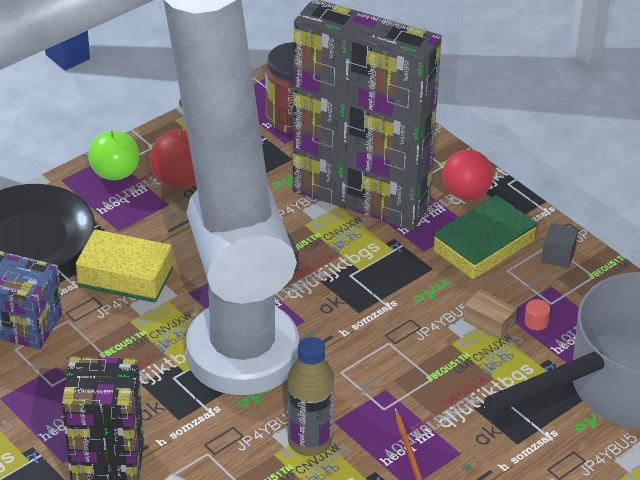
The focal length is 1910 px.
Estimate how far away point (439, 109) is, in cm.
365.6
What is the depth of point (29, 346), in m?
2.303
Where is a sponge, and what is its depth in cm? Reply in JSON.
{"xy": [124, 265], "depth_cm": 235.4}
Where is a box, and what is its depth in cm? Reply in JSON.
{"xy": [103, 418], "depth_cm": 206.4}
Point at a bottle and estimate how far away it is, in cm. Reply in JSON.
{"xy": [310, 399], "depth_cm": 212.0}
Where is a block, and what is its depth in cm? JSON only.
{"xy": [559, 245], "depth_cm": 240.1}
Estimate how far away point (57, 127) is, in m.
3.599
